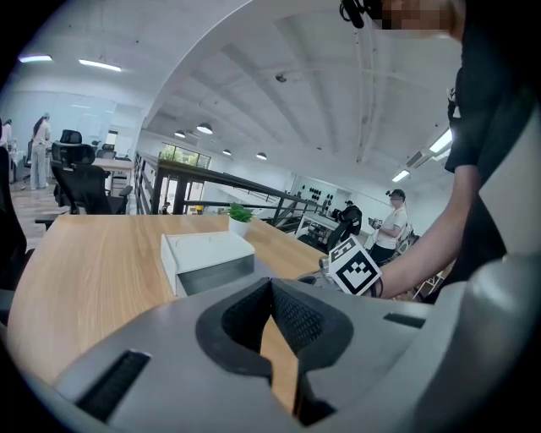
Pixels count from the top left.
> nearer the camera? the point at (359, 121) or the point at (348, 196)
the point at (359, 121)
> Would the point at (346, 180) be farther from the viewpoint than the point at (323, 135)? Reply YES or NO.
YES
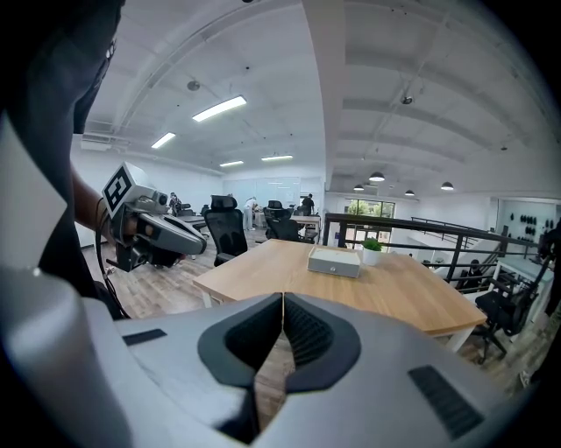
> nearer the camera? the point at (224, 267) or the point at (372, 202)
the point at (224, 267)
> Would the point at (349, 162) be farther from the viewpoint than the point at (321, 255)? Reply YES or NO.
YES
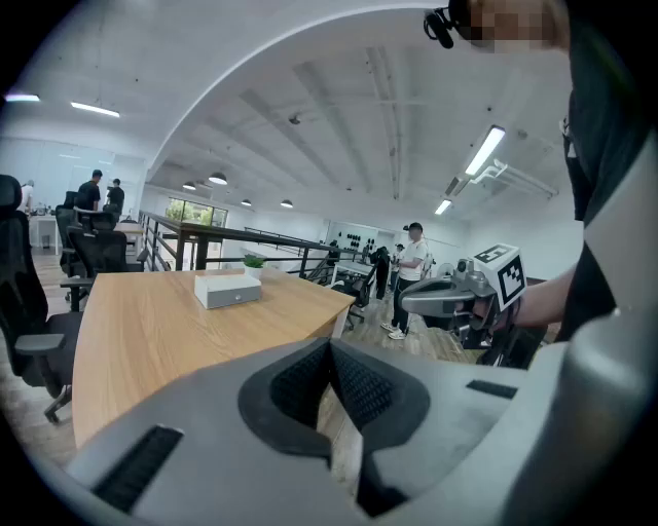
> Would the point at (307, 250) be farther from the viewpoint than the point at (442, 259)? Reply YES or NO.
NO
